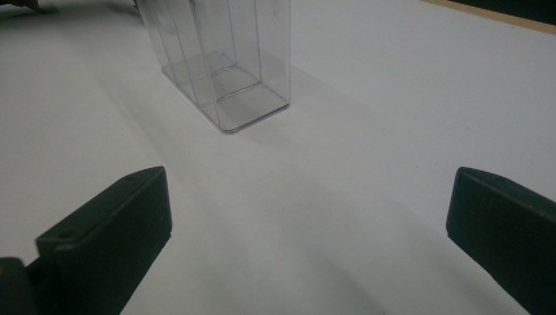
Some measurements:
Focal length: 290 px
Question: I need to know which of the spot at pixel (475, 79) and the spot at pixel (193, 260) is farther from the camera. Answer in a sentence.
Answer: Between the spot at pixel (475, 79) and the spot at pixel (193, 260), the more distant from the lens is the spot at pixel (475, 79).

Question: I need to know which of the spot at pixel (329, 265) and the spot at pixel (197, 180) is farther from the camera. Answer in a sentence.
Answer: Between the spot at pixel (329, 265) and the spot at pixel (197, 180), the more distant from the lens is the spot at pixel (197, 180).

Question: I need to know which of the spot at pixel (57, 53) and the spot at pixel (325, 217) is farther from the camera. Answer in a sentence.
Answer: Between the spot at pixel (57, 53) and the spot at pixel (325, 217), the more distant from the lens is the spot at pixel (57, 53).

